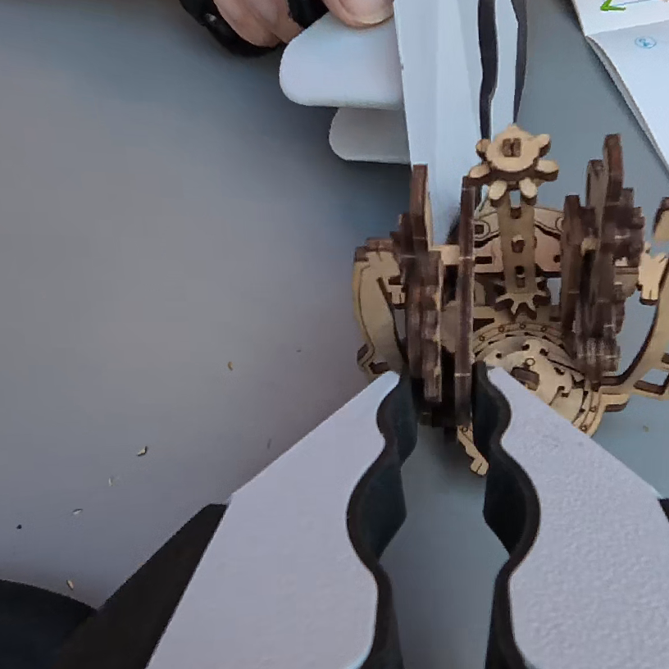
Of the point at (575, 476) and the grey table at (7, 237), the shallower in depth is the point at (575, 476).
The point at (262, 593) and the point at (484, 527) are 10 centimetres apart.
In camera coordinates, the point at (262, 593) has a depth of 8 centimetres.
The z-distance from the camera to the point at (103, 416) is 20 centimetres.
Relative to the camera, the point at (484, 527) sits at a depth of 16 centimetres.
